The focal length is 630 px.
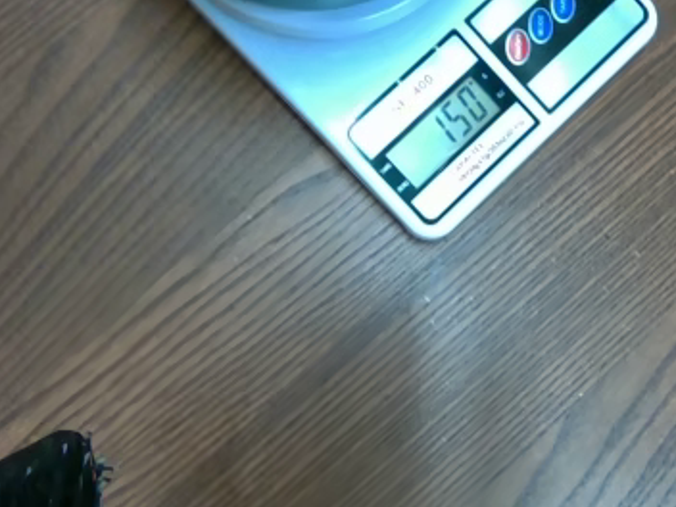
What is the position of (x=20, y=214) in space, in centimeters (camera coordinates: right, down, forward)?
(-14.0, -1.8, 29.4)

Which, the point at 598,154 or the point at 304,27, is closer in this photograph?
the point at 304,27

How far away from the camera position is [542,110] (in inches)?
10.41

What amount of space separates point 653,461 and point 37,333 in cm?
27.7

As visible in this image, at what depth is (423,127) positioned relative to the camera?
0.265 metres

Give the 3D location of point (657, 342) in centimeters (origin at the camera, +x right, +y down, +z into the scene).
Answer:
(14.4, 4.0, 26.6)

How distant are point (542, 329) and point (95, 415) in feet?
0.653

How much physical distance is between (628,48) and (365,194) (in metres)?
0.135

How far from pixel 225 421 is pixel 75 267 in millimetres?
95

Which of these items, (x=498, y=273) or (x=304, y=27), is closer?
(x=304, y=27)

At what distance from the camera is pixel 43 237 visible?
0.292 meters

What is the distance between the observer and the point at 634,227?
0.892 feet

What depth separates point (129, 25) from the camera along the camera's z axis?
11.79 inches

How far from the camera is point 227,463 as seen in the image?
0.907 ft

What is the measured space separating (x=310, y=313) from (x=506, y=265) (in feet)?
0.295

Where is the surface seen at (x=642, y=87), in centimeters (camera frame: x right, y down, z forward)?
(14.3, -7.8, 27.7)

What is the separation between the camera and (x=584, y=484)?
0.263 m

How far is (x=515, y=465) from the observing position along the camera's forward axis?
266 millimetres

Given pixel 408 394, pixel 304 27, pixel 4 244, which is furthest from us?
pixel 4 244

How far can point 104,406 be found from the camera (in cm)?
28.3

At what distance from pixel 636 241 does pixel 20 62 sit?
0.966 feet

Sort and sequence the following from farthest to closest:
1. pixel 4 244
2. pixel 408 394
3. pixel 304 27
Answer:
pixel 4 244
pixel 408 394
pixel 304 27
